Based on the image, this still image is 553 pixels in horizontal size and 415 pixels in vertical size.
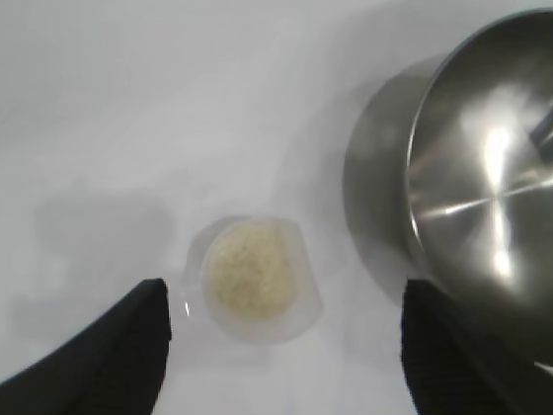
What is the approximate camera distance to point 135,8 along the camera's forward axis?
14.02 inches

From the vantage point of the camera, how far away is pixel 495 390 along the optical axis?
76 millimetres

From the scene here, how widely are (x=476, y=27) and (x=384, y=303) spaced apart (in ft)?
0.752

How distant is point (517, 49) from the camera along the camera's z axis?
33.3 centimetres

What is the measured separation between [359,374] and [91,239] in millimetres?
206

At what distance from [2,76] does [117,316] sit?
0.978 ft

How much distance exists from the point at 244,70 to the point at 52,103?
0.427 ft

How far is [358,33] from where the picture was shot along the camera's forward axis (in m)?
0.383

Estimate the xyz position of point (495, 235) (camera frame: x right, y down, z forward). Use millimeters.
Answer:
(163, 21, 379)

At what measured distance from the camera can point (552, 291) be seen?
35.7cm

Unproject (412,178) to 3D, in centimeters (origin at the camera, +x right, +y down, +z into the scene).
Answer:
(10.0, -2.1, 37.3)

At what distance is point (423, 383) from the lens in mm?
109

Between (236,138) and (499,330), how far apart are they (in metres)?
0.213

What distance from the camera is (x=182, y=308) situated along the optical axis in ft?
1.130

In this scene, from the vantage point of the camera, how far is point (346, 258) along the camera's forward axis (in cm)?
36.7

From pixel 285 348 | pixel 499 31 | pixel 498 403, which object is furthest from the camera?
pixel 285 348

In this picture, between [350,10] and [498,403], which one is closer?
[498,403]

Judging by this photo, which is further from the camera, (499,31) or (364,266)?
(364,266)

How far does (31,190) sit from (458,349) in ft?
1.021

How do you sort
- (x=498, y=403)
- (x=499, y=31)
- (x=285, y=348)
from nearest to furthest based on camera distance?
(x=498, y=403)
(x=499, y=31)
(x=285, y=348)

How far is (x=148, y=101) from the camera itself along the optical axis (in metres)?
0.352

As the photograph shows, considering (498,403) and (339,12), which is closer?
(498,403)

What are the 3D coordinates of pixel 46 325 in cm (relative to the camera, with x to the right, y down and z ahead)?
(-14.5, 7.5, 32.9)
